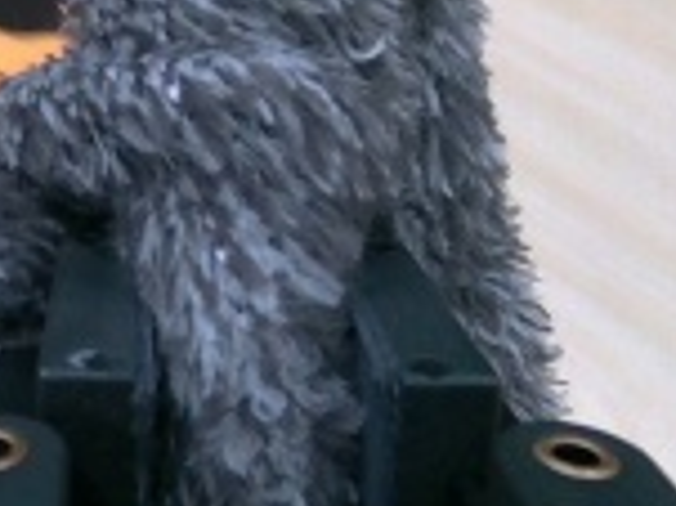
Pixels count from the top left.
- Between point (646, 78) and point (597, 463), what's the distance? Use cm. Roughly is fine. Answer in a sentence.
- It comes to 31 cm.
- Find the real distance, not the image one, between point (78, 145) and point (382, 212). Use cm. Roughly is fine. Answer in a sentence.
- I get 3 cm.
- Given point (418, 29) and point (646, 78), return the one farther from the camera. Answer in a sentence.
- Point (646, 78) lies farther out.
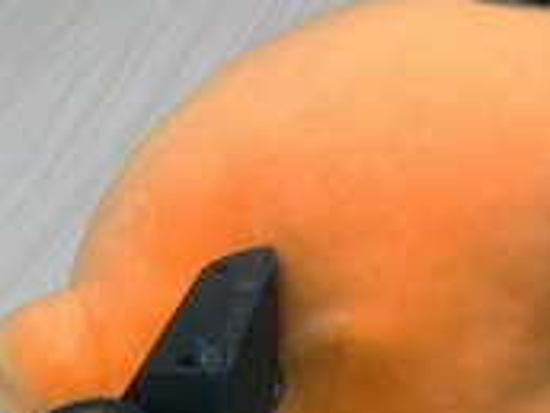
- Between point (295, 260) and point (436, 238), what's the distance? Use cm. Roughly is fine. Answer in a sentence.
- It comes to 2 cm.
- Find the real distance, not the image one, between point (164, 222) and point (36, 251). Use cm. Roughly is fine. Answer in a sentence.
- I get 18 cm.
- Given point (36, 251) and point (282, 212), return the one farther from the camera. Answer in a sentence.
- Point (36, 251) lies farther out.
